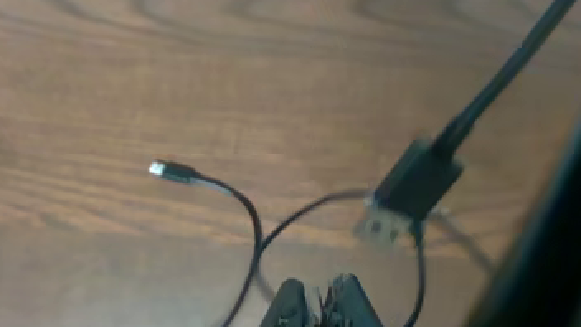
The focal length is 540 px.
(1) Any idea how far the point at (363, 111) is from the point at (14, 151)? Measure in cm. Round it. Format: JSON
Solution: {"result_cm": 35}
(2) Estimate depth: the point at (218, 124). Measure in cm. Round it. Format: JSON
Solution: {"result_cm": 54}
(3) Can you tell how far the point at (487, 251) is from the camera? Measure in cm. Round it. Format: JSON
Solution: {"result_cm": 51}
